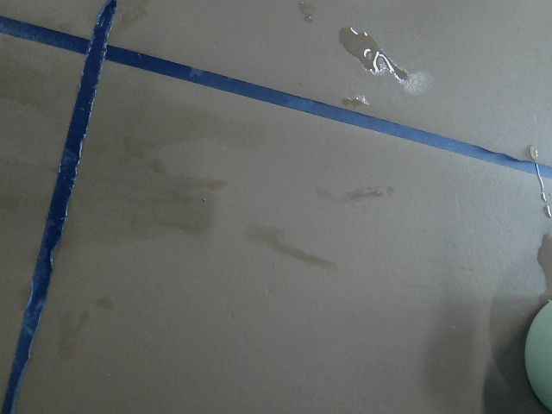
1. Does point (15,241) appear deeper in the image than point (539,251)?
No.
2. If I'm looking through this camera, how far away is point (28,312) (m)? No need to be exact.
Approximately 0.23 metres.
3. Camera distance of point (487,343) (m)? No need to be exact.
Approximately 0.31 metres.
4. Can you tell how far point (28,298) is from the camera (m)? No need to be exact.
Approximately 0.23 metres.
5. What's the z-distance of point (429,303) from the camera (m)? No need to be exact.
Approximately 0.30 metres.
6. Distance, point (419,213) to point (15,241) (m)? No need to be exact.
Approximately 0.27 metres.
